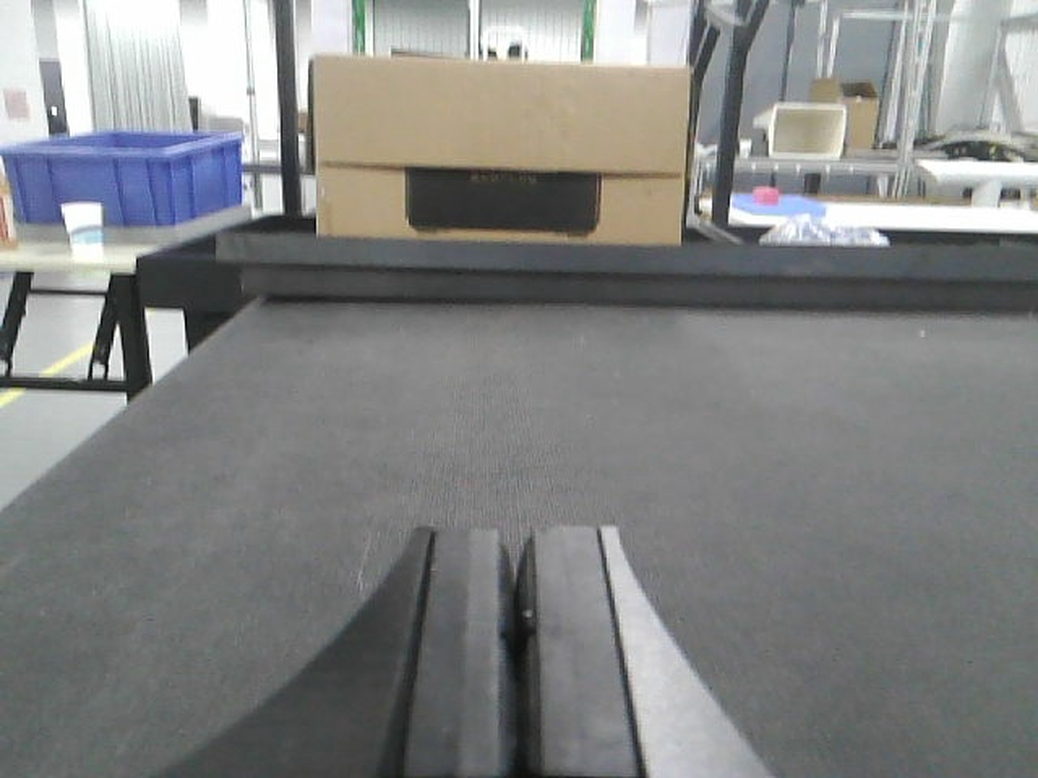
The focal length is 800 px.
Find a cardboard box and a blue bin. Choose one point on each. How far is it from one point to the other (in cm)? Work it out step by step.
Cardboard box: at (498, 151), depth ~ 95.6 cm
Blue bin: at (128, 177), depth ~ 145.1 cm
Offset in the image plane ~ 67.0 cm
Depth offset = 145.1 - 95.6 = 49.5 cm
Distance = sqrt(offset in the image plane**2 + depth offset**2) = sqrt(67.0**2 + 49.5**2) = 83.3 cm
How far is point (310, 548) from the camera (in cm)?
44.5
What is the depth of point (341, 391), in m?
0.684
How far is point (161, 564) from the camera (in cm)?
42.8
